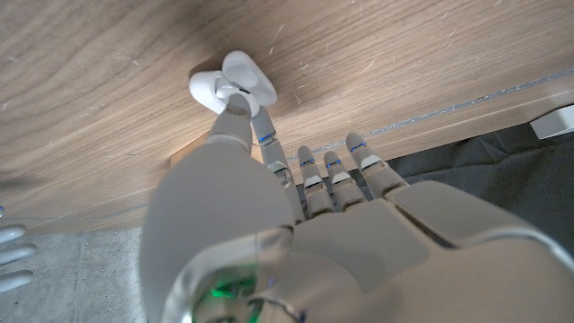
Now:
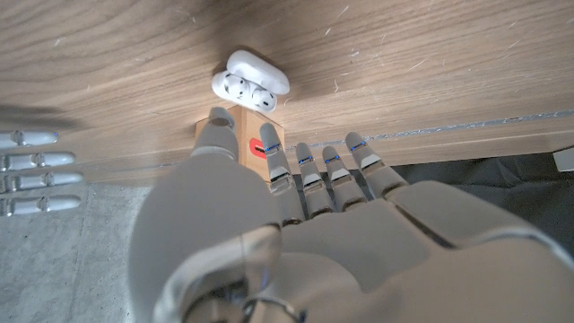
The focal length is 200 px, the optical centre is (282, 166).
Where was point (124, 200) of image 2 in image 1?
[118, 245]
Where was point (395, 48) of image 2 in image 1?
[341, 54]
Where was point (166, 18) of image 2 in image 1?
[108, 66]
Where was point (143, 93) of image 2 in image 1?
[108, 139]
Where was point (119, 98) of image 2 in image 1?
[85, 147]
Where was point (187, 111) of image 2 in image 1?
[158, 147]
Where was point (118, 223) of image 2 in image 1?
[115, 270]
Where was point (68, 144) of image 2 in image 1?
[45, 202]
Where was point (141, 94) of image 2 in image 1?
[106, 140]
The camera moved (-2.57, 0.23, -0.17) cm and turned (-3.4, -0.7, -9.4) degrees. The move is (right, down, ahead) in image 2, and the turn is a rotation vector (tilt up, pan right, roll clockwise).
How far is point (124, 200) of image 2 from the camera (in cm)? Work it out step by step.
Same point in image 1: (118, 245)
Lens distortion: small, but non-square pixels can throw off triangulation
Estimated depth ≈ 75.9 cm
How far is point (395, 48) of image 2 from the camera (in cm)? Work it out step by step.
Same point in image 1: (341, 54)
Lens distortion: small, but non-square pixels can throw off triangulation
Estimated depth ≈ 16.0 cm
